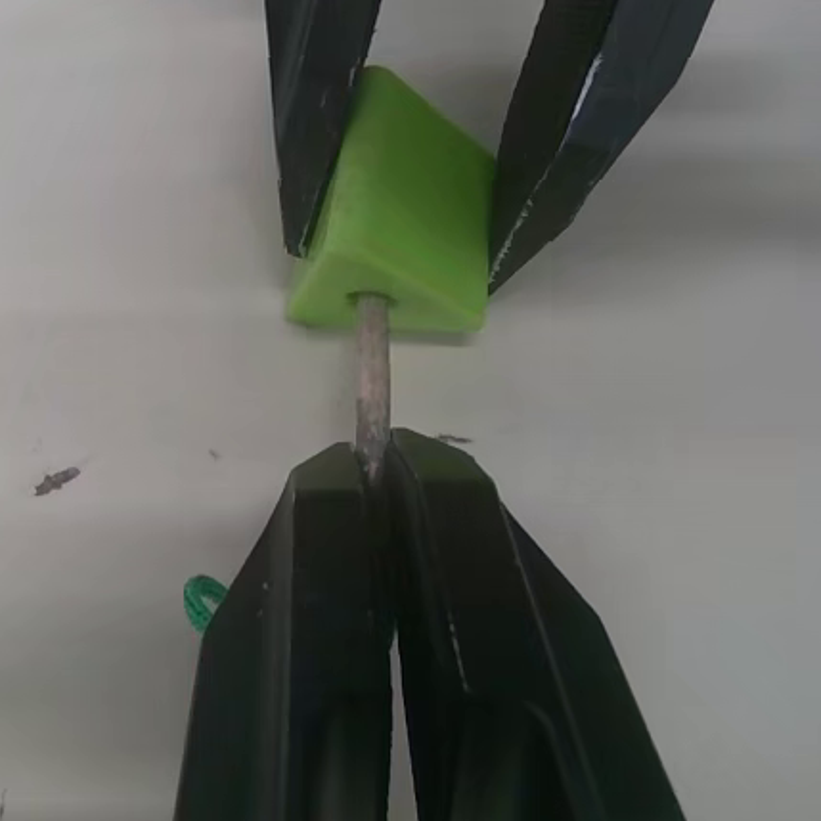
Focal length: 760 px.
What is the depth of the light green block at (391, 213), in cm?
11.3
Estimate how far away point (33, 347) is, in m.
0.127
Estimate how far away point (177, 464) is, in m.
0.117
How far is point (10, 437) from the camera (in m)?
0.122
